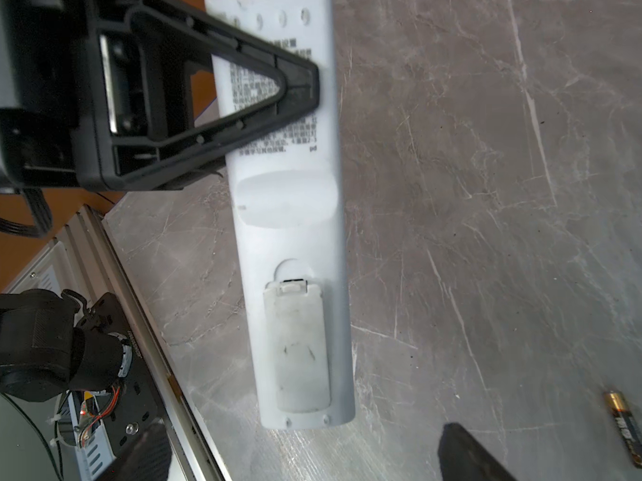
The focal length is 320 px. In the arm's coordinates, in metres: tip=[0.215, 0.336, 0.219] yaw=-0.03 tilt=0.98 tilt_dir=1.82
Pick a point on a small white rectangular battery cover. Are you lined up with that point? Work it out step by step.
Small white rectangular battery cover: pixel (297, 348)
Spot straight below the gripper: (397, 428)
Error right in the picture ≈ -0.017 m
Error up in the picture ≈ 0.033 m
Picture right, in the arm's axes = (cos(yaw), sin(yaw)) = (cos(-0.03), sin(-0.03)) = (1.000, -0.030)
Picture up, in the arm's axes = (-sin(yaw), cos(yaw)) = (0.030, 1.000)
Move = error right × picture right + error up × picture up = -0.017 × (1.000, -0.030) + 0.033 × (0.030, 1.000) = (-0.016, 0.034) m
New position = tip + move = (0.215, 0.336) + (-0.016, 0.034) = (0.199, 0.370) m
Distance to move = √((-0.016)² + 0.034²) = 0.038 m
Lined up (within 0.02 m)? 0.038 ≥ 0.02, so no
